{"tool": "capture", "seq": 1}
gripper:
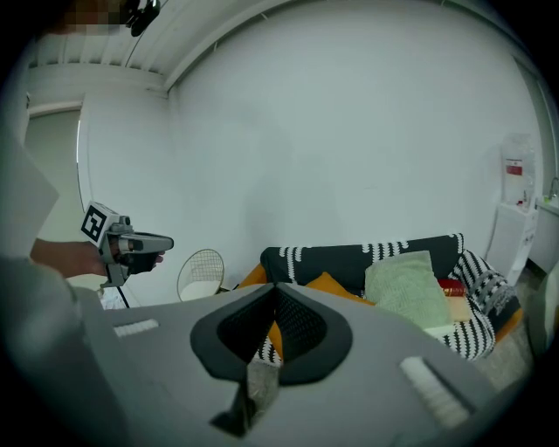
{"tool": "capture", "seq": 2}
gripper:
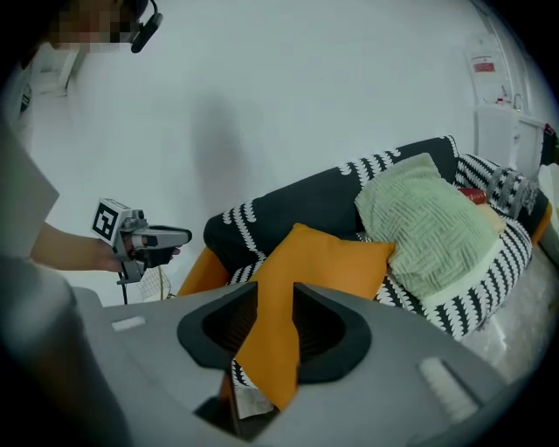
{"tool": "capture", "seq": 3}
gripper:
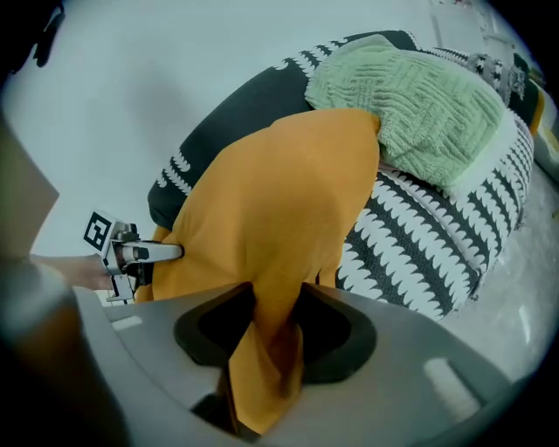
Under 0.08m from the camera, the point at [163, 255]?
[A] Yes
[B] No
[B]
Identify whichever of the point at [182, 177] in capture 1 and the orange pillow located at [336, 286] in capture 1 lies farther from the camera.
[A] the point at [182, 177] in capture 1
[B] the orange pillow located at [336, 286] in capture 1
[A]
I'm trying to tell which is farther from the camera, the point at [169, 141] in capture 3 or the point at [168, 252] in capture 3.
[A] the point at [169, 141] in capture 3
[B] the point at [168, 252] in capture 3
[A]
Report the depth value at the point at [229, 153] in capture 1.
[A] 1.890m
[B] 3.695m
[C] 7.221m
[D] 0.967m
[D]
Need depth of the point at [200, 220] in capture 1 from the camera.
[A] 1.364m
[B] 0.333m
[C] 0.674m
[A]
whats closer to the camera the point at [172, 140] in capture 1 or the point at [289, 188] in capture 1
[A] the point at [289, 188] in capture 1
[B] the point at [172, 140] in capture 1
[A]
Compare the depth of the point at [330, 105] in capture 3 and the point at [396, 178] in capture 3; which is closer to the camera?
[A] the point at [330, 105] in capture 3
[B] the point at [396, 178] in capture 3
[B]
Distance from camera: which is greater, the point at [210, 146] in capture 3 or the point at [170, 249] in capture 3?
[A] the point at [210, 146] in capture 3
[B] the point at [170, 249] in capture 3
[A]
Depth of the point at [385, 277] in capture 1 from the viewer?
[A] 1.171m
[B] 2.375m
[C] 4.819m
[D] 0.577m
[D]
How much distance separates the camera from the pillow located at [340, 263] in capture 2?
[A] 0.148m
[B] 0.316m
[B]
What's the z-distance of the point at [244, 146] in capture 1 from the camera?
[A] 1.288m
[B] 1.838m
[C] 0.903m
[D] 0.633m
[C]
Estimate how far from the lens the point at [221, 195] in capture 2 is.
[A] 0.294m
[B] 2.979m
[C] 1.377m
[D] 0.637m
[D]
